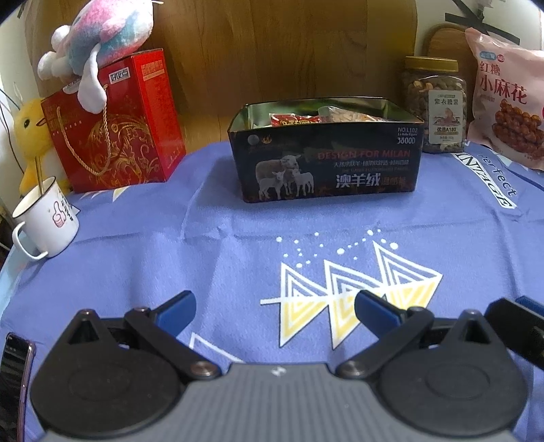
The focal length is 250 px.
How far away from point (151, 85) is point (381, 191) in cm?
33.0

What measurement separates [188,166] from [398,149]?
0.949 feet

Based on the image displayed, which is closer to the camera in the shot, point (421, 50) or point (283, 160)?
point (283, 160)

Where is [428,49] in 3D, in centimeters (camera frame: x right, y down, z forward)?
(26.1, -32.0, 29.4)

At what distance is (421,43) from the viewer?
29.0 centimetres

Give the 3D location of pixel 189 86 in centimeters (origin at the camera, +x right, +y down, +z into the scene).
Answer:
(-15.1, -25.0, 35.8)

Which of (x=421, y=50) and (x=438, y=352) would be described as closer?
(x=438, y=352)

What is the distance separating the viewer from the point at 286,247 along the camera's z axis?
222 millimetres

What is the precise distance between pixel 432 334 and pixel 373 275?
0.11 meters

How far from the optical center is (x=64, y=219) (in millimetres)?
254

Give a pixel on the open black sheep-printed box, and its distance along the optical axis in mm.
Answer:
[326, 167], 246 mm

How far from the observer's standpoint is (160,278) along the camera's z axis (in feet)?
0.66

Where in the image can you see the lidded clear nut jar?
[434,105]

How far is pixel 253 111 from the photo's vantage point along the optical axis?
0.32 metres

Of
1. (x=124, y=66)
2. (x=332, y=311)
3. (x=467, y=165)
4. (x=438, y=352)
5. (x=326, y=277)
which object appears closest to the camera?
(x=438, y=352)

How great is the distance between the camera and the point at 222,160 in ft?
1.15

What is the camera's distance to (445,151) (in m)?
0.33

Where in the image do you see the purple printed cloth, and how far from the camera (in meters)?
[142,245], 0.233 meters

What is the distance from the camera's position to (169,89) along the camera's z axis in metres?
0.33

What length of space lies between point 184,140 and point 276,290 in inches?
14.00
